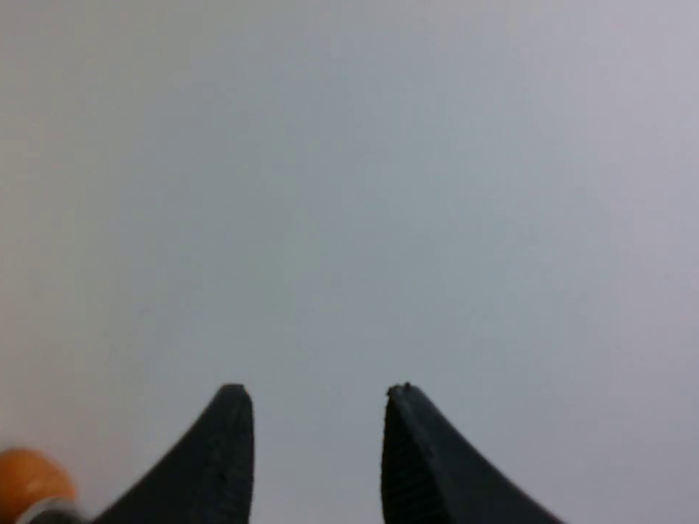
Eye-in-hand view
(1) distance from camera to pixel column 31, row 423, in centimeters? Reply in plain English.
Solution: From the viewpoint of this photo, pixel column 31, row 423 is 52.4 centimetres away.
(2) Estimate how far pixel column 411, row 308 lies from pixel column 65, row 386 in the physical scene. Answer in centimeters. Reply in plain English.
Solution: The actual distance between pixel column 65, row 386 and pixel column 411, row 308 is close to 28.5 centimetres.
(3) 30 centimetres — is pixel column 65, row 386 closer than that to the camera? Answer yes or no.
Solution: No.
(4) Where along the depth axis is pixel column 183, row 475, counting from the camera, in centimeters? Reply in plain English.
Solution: Along the camera's viewing axis, pixel column 183, row 475 is 8.2 centimetres out.
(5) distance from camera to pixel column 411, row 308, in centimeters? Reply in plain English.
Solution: The depth of pixel column 411, row 308 is 52.1 centimetres.
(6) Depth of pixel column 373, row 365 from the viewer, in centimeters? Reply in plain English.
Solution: Along the camera's viewing axis, pixel column 373, row 365 is 53.4 centimetres out.
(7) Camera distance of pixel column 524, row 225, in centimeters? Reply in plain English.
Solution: Relative to the camera, pixel column 524, row 225 sits at a depth of 50.8 centimetres.
